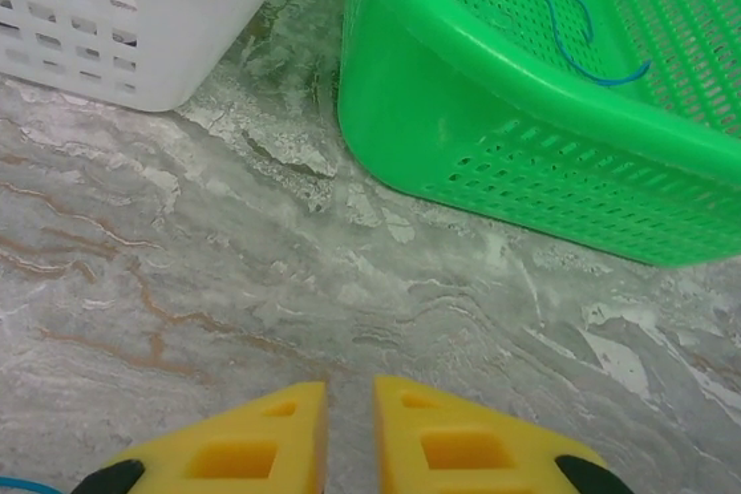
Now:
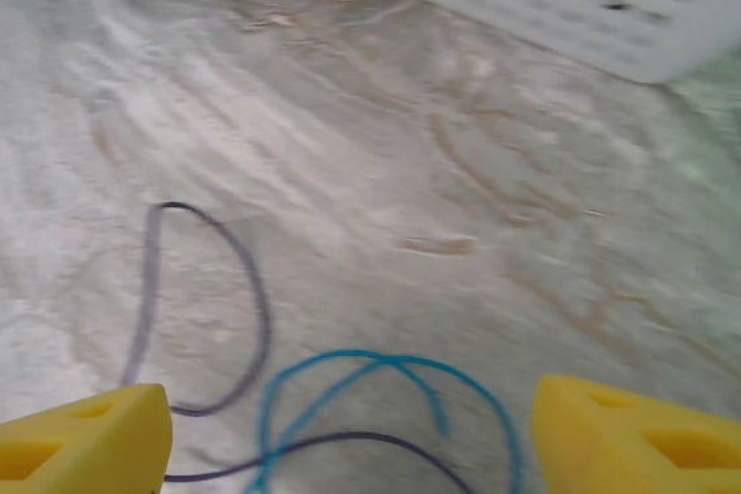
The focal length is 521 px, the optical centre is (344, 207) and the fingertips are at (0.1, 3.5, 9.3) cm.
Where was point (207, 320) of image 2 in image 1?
out of view
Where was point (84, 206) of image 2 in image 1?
out of view
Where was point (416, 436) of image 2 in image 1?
out of view
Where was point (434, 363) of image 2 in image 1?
out of view
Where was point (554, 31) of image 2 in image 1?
[41, 63]
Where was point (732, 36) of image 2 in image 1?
[204, 56]
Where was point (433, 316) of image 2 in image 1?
out of view
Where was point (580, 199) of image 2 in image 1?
[118, 233]
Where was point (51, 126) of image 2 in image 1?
out of view
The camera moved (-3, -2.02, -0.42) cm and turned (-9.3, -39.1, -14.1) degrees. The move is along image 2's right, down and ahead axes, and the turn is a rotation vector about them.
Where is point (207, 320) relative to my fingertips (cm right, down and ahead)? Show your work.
Match in image 1: out of view, so can't triangulate
Depth by eye ≈ 17.5 cm
Right of the camera = (x − centre x) × depth / focal length = (207 − 344) × 17.5 / 521 = -4.6 cm
Down from the camera = (y − centre y) × depth / focal length = (320 − 207) × 17.5 / 521 = 3.8 cm
Offset = (right, down, depth) − fingertips = (-4.6, 3.8, 17.5) − (0.1, 3.5, 9.3) = (-4.7, 0.3, 8.2) cm
Is that point where the fingertips would close? no
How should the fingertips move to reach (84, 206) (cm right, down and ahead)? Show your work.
Match in image 1: out of view, so can't triangulate
Depth by eye ≈ 19.6 cm
Right of the camera = (x − centre x) × depth / focal length = (84 − 344) × 19.6 / 521 = -9.8 cm
Down from the camera = (y − centre y) × depth / focal length = (206 − 207) × 19.6 / 521 = 0.0 cm
Offset = (right, down, depth) − fingertips = (-9.8, 0.0, 19.6) − (0.1, 3.5, 9.3) = (-9.9, -3.5, 10.3) cm
Is that point where the fingertips would close? no
